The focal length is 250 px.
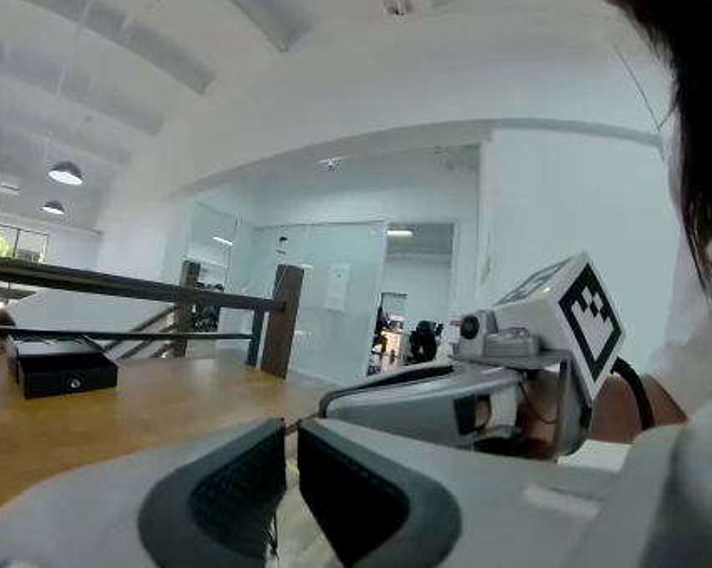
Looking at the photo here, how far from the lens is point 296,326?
358.8 centimetres

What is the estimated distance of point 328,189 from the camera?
144.05 inches

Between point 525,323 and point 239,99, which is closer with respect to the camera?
point 525,323

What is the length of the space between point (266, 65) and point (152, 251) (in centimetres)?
271.2

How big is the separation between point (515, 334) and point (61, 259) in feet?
23.196

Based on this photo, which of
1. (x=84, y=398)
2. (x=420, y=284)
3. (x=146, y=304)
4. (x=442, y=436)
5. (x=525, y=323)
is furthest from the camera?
(x=420, y=284)

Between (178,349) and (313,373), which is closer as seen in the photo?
(178,349)

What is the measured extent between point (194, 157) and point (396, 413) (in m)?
3.075

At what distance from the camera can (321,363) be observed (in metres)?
3.386

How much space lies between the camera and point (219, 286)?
3.726 metres

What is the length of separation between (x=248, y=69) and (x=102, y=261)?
4.681m

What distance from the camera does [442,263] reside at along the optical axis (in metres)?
5.586

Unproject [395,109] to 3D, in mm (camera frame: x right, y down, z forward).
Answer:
(284, -1062, 1420)

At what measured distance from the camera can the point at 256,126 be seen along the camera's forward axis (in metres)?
1.870

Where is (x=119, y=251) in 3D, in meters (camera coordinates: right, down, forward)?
(-4.053, -0.636, 3.164)

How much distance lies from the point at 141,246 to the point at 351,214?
3.125 metres

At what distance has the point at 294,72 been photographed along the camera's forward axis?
70.74 inches

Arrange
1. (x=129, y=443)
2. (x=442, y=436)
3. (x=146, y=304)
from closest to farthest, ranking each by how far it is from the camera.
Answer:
(x=442, y=436), (x=129, y=443), (x=146, y=304)

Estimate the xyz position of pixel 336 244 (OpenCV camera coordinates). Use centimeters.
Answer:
(-25.9, -55.4, 354.6)

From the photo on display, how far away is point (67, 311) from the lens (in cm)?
122.0

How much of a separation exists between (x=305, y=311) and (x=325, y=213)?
4.849 feet

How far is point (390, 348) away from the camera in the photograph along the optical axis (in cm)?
602.0

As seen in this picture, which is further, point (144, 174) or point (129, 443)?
point (144, 174)
